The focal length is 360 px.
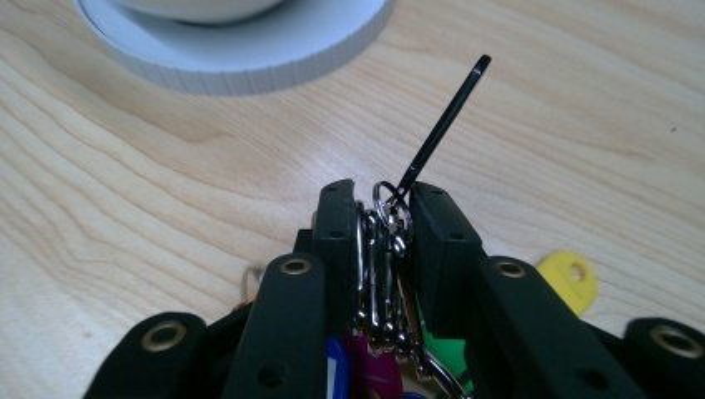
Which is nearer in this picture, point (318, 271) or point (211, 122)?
point (318, 271)

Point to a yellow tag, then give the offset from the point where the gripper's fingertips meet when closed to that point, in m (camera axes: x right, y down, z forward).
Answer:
(571,276), offset (0.074, 0.023, 0.023)

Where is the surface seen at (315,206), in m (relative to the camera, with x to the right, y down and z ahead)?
(-0.015, 0.003, 0.146)

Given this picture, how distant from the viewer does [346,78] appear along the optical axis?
175mm

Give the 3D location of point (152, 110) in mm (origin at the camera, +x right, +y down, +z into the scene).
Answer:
(-91, -41, 165)

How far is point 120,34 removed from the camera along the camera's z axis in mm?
166

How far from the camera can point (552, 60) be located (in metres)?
0.185

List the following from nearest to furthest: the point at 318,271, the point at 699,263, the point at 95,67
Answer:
the point at 318,271
the point at 699,263
the point at 95,67

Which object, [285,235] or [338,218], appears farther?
[285,235]

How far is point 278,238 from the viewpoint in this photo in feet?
0.461

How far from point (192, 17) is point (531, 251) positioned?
167mm

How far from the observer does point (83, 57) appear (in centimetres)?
17.7

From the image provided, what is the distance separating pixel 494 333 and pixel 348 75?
143mm

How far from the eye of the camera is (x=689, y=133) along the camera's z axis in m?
0.168

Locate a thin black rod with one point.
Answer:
[444, 125]

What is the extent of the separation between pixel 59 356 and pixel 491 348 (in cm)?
13.8

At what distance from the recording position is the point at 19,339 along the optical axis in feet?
0.403

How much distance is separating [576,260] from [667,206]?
0.174ft

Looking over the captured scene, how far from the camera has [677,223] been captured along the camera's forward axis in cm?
14.8
